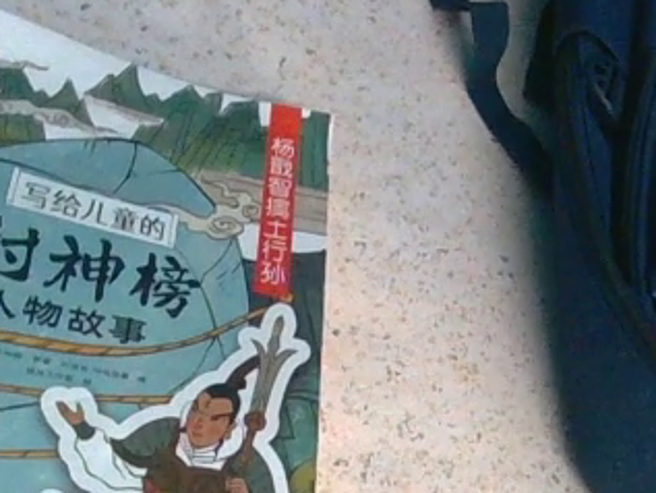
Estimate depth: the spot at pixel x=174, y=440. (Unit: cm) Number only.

26.0

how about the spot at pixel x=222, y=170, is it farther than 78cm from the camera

No

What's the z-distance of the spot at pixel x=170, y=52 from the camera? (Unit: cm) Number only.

33.6

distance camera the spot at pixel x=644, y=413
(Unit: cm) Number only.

33.0

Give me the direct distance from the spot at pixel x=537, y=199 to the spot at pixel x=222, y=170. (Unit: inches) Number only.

7.2

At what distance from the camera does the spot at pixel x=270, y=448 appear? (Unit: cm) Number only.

27.7

